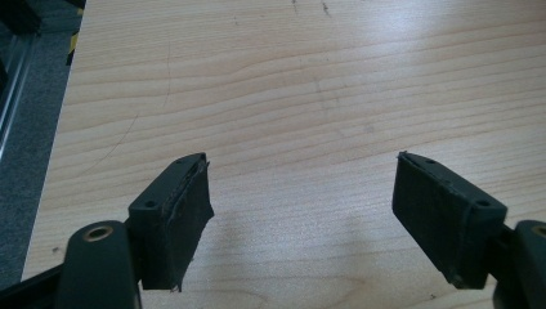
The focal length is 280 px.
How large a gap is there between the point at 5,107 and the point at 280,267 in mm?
1154

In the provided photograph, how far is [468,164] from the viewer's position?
0.454 ft

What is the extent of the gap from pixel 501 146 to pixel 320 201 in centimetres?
10.0

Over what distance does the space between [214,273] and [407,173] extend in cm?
8.5

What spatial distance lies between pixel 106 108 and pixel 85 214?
6.1cm

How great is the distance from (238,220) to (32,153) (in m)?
0.958

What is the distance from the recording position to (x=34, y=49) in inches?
39.23

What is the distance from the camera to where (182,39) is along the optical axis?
7.14 inches

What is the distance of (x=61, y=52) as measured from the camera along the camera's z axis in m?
0.989

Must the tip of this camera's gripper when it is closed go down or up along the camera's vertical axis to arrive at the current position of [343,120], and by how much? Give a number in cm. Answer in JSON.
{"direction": "up", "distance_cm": 2.6}

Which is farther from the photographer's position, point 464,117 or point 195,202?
point 464,117

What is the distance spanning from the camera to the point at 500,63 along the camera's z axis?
17.0cm

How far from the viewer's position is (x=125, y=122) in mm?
151

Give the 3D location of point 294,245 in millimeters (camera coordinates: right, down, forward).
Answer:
(9, 39, 121)

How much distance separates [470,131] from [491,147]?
12 mm

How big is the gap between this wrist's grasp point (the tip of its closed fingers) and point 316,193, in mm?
24

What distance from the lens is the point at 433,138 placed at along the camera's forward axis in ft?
0.477

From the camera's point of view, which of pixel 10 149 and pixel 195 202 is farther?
pixel 10 149

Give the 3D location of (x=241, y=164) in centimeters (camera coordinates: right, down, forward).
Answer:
(-1.6, 0.5, 13.9)

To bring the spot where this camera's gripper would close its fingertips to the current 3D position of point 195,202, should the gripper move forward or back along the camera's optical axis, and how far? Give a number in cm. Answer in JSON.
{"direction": "back", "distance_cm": 2.9}

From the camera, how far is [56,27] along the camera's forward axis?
3.439 feet

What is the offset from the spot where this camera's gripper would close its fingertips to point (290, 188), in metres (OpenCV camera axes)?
(-0.001, 0.009, 0.020)

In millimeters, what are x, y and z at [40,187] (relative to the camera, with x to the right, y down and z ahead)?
(-634, 89, 756)

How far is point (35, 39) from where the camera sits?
1.020 m

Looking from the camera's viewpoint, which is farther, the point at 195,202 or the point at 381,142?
the point at 381,142

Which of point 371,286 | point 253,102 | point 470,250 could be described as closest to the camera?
point 470,250

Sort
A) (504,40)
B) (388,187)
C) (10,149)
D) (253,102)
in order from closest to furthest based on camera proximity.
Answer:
1. (388,187)
2. (253,102)
3. (504,40)
4. (10,149)
